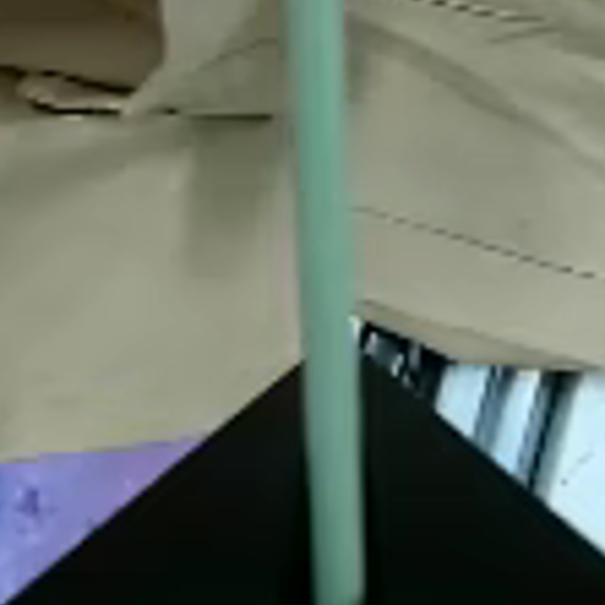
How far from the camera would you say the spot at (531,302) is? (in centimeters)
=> The depth is 43.0 cm.
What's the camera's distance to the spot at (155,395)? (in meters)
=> The depth is 0.410 m.
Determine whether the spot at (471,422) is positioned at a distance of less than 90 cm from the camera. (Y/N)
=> Y
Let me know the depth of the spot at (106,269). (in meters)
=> I'd estimate 0.411 m.
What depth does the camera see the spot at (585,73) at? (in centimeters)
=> 43.8 cm, roughly.
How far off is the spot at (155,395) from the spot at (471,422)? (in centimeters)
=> Estimated: 10.2 cm.
